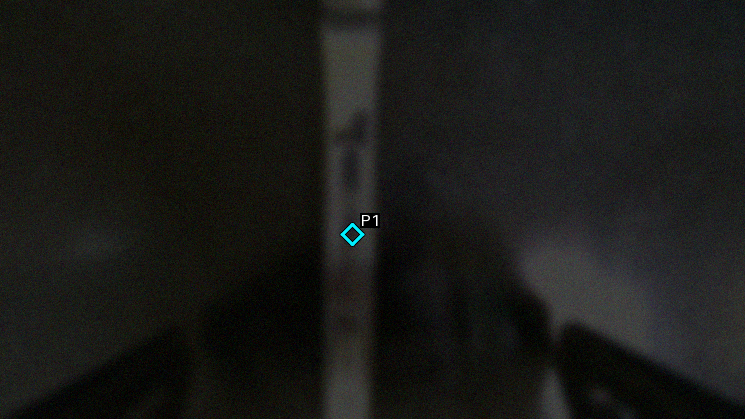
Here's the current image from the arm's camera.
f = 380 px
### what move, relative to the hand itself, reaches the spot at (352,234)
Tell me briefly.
0.5 cm to the left, 2.4 cm up and 1.7 cm forward.

